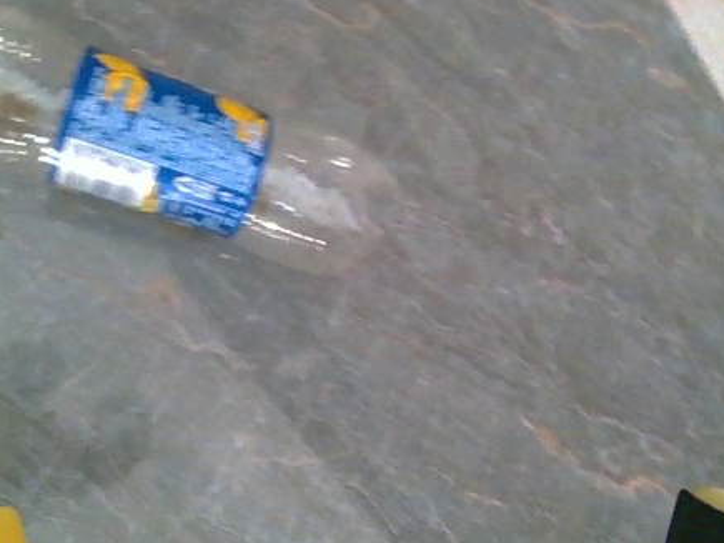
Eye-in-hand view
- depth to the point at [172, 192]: 10 in
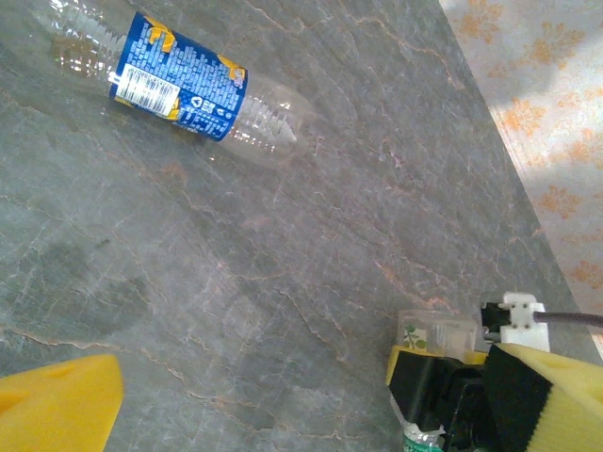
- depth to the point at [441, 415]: 11 in
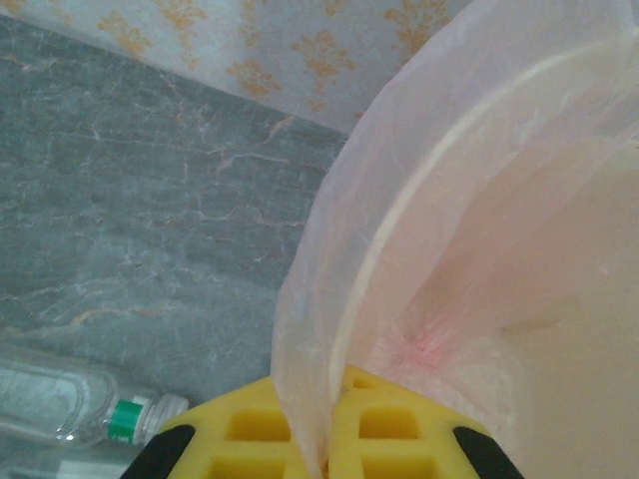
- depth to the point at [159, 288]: 14 in
